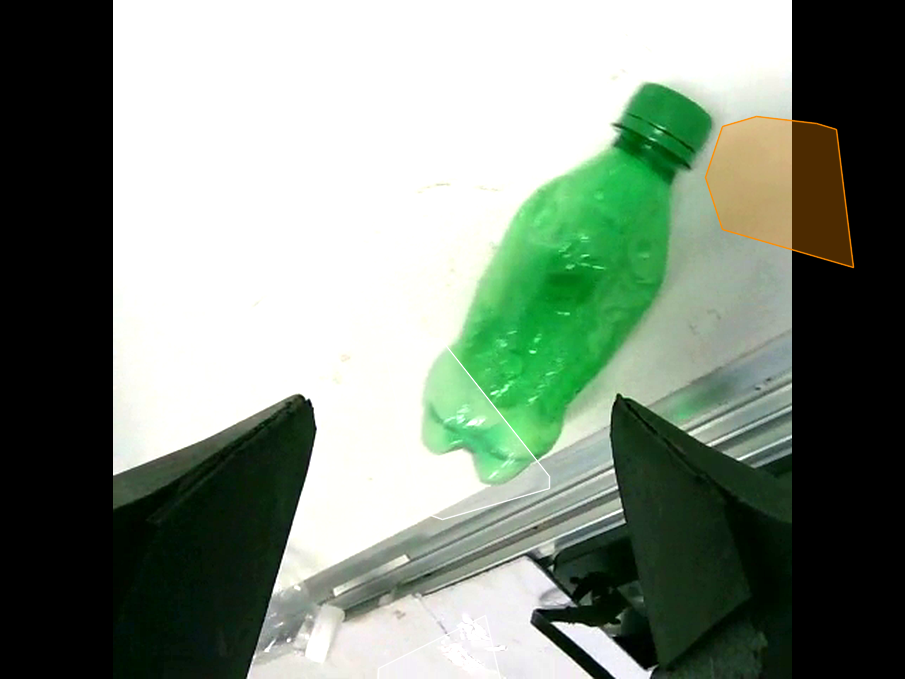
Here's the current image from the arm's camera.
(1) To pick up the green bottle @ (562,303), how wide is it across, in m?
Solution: 0.059 m
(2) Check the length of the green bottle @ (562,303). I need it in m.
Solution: 0.151 m
